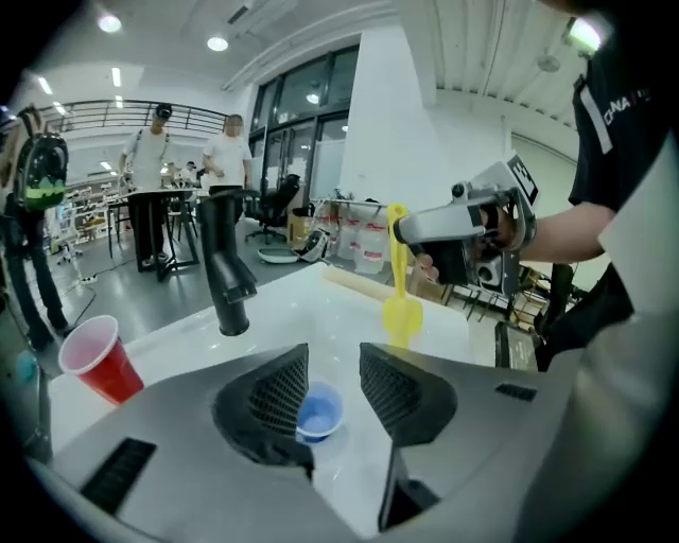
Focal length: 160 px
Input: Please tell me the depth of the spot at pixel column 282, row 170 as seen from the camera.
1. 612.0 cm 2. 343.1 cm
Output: 2. 343.1 cm
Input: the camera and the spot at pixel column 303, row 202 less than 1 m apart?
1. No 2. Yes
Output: 1. No
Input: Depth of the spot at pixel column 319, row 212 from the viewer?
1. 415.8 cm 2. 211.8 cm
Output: 2. 211.8 cm
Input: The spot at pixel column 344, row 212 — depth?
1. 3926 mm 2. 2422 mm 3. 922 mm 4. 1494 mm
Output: 2. 2422 mm
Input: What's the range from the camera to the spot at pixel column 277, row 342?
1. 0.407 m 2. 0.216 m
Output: 2. 0.216 m
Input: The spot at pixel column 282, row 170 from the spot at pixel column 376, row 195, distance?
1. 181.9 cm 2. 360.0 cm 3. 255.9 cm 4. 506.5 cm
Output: 3. 255.9 cm
